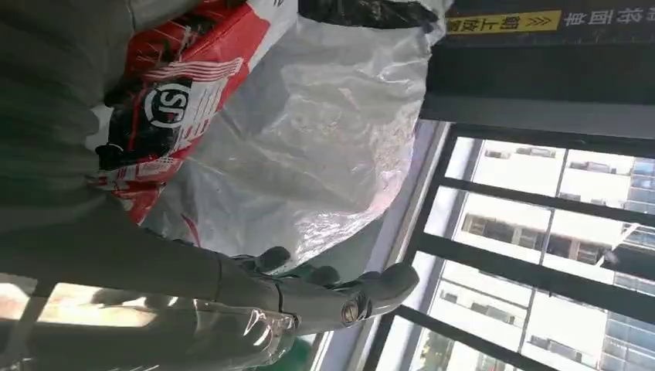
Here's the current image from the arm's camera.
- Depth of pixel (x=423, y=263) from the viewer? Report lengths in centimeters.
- ~160.6 cm
